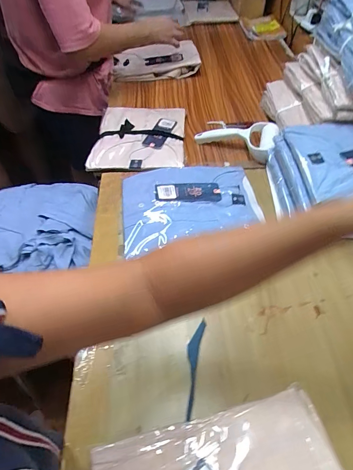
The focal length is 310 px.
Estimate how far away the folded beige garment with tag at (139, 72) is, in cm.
99.1
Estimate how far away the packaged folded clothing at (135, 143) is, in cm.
72.2
